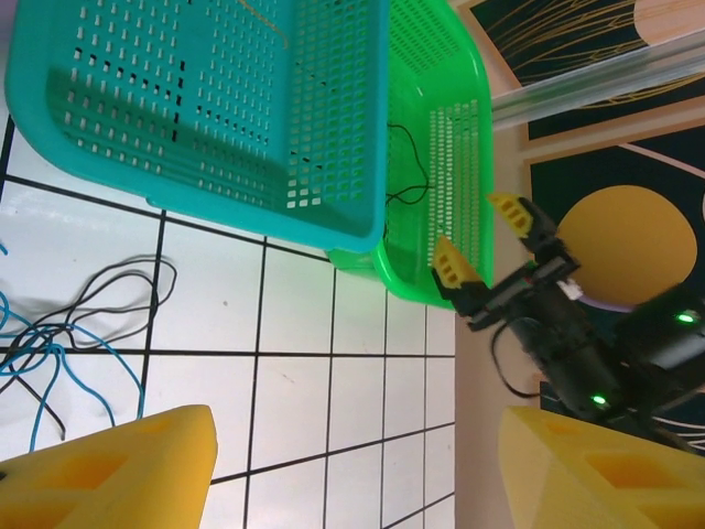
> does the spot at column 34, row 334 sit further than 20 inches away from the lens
nope
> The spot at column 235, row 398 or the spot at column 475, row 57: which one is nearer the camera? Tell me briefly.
Looks like the spot at column 235, row 398.
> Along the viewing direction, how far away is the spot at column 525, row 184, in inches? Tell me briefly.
28.5 inches.
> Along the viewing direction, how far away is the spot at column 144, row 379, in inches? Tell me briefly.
12.1 inches or so.
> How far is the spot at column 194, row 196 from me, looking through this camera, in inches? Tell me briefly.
About 9.1 inches.
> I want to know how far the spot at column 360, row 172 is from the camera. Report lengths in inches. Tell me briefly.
That's 14.9 inches.
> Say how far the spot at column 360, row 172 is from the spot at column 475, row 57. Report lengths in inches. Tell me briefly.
Roughly 13.6 inches in a straight line.
